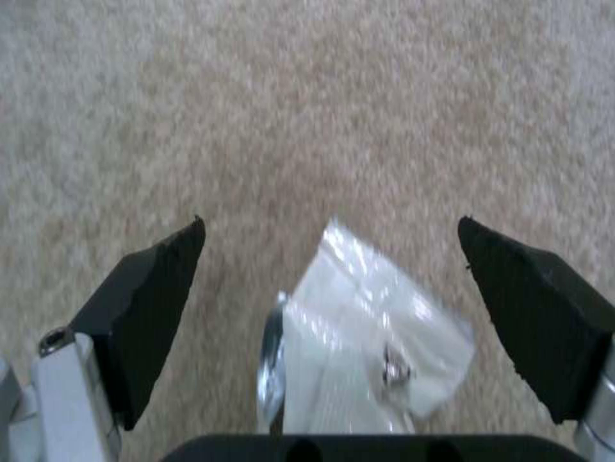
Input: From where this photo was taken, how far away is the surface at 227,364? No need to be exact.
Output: It's about 5 in away.
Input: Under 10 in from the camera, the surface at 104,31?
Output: Yes.
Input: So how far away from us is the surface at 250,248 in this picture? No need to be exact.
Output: The camera is 5 in from the surface at 250,248.
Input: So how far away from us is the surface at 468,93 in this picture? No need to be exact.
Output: The depth is 7 in.
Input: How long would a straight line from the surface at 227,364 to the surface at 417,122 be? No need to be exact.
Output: They're about 5 in apart.
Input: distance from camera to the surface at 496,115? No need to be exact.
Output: Maybe 7 in.
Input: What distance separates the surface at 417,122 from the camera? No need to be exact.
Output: 7 in from the camera.
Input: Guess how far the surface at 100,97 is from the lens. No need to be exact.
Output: It's 6 in away.
